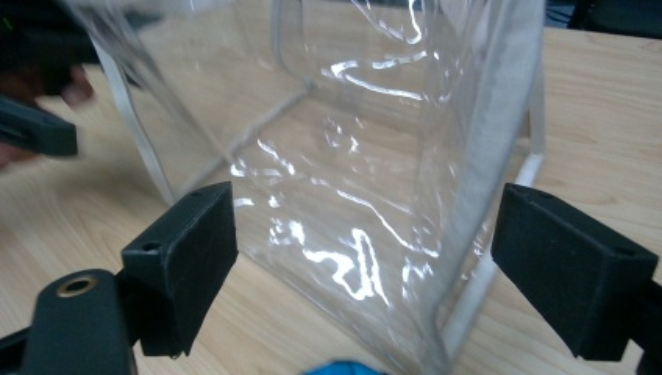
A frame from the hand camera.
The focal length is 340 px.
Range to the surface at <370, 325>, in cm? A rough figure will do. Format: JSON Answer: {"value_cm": 20}
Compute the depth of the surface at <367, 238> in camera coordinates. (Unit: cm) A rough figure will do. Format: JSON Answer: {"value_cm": 25}
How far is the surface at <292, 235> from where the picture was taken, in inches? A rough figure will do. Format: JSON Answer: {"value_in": 10}
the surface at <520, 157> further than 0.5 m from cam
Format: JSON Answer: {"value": false}
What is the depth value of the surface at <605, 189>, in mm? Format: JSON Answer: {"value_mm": 244}
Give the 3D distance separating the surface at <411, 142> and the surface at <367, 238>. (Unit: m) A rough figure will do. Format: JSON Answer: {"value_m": 0.11}
